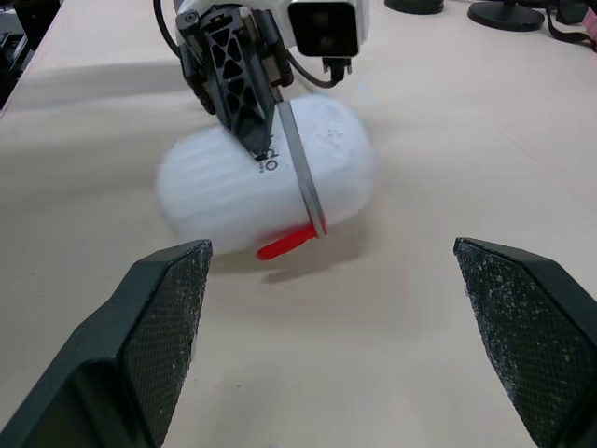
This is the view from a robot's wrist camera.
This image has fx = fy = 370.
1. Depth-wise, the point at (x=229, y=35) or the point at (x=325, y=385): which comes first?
The point at (x=325, y=385) is nearer.
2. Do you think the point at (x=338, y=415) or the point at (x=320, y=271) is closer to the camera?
The point at (x=338, y=415) is closest.
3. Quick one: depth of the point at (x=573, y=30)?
The camera is 46.6 cm from the point at (x=573, y=30).
